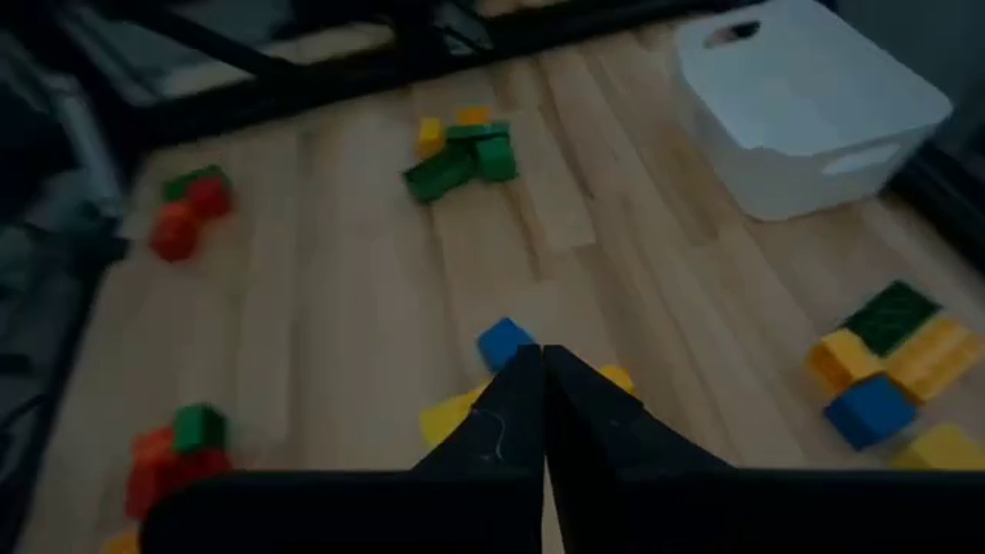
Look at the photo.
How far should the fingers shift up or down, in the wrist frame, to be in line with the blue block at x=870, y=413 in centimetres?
12.1 centimeters down.
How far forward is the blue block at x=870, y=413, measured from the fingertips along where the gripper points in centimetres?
About 15.1 centimeters.
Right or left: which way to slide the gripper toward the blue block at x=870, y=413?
Right.
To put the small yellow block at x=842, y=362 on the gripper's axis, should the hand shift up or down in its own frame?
Down.
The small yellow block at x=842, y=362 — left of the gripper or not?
No.
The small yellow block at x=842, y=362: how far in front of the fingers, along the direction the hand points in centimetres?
About 17.8 centimeters.
